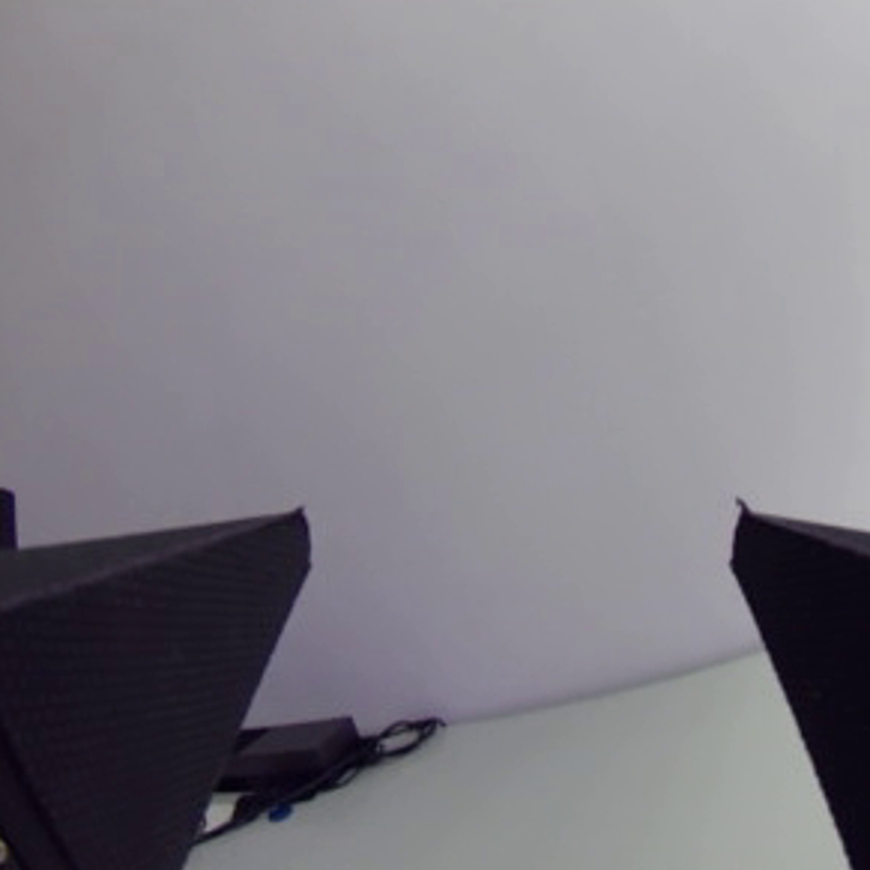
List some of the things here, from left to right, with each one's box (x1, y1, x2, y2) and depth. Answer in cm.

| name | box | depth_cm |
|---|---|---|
| black cable | [194, 718, 445, 846] | 79.3 |
| black power adapter | [218, 718, 362, 795] | 69.1 |

